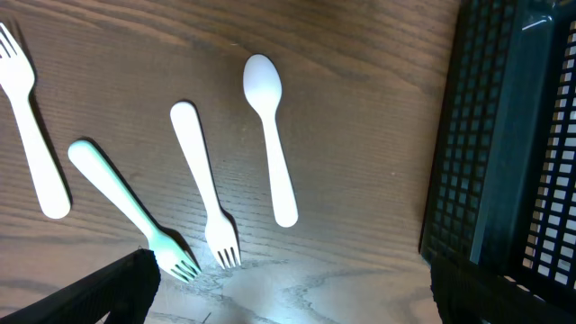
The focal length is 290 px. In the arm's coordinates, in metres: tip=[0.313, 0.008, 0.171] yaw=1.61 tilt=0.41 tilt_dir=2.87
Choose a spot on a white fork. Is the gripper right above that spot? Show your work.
White fork: at (202, 180)
Where the gripper would land: (263, 185)
Offset right in the picture ≈ -0.056 m
Offset up in the picture ≈ 0.005 m
Picture right, in the arm's axes = (cos(yaw), sin(yaw)) = (cos(1.61), sin(1.61)) = (-0.039, 0.999)
Picture up, in the arm's axes = (-sin(yaw), cos(yaw)) = (-0.999, -0.039)
Move = offset right × picture right + offset up × picture up = -0.056 × (-0.039, 0.999) + 0.005 × (-0.999, -0.039) = (-0.003, -0.056) m
New position = tip + move = (0.313, 0.008) + (-0.003, -0.056) = (0.310, -0.048) m
Length of the move = √((-0.003)² + (-0.056)²) = 0.056 m
Lined up (within 0.02 m)? 0.056 ≥ 0.02, so no
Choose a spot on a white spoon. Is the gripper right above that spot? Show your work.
White spoon: at (269, 135)
Where the gripper would land: (263, 185)
Offset right in the picture ≈ 0.005 m
Offset up in the picture ≈ 0.047 m
Picture right, in the arm's axes = (cos(yaw), sin(yaw)) = (cos(1.61), sin(1.61)) = (-0.039, 0.999)
Picture up, in the arm's axes = (-sin(yaw), cos(yaw)) = (-0.999, -0.039)
Move = offset right × picture right + offset up × picture up = 0.005 × (-0.039, 0.999) + 0.047 × (-0.999, -0.039) = (-0.047, 0.003) m
New position = tip + move = (0.313, 0.008) + (-0.047, 0.003) = (0.266, 0.011) m
Length of the move = √((-0.047)² + 0.003²) = 0.047 m
Lined up (within 0.02 m)? 0.047 ≥ 0.02, so no
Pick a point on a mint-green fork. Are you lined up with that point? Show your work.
Mint-green fork: at (126, 207)
Where the gripper would land: (263, 185)
Offset right in the picture ≈ -0.124 m
Offset up in the picture ≈ -0.019 m
Picture right, in the arm's axes = (cos(yaw), sin(yaw)) = (cos(1.61), sin(1.61)) = (-0.039, 0.999)
Picture up, in the arm's axes = (-sin(yaw), cos(yaw)) = (-0.999, -0.039)
Move = offset right × picture right + offset up × picture up = -0.124 × (-0.039, 0.999) + (-0.019) × (-0.999, -0.039) = (0.024, -0.123) m
New position = tip + move = (0.313, 0.008) + (0.024, -0.123) = (0.337, -0.115) m
Length of the move = √(0.024² + (-0.123)²) = 0.125 m
Lined up (within 0.02 m)? 0.125 ≥ 0.02, so no
